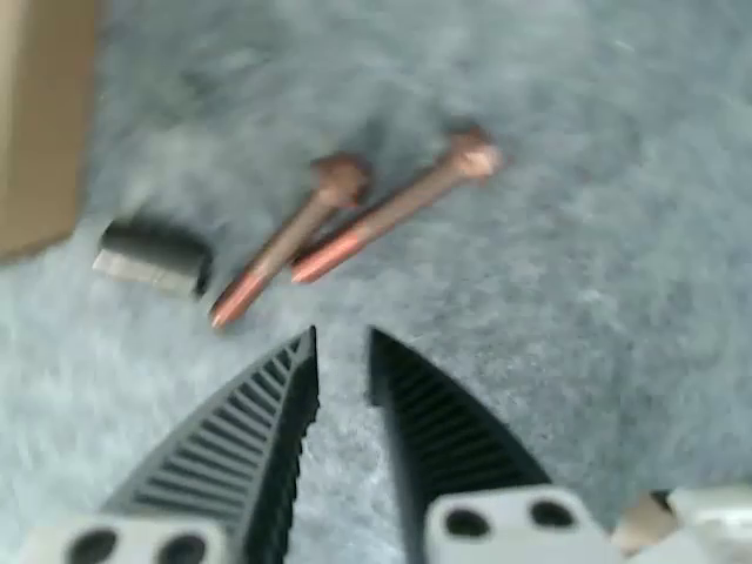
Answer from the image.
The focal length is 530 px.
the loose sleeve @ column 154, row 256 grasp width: 21 millimetres
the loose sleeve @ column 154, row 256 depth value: 166 millimetres
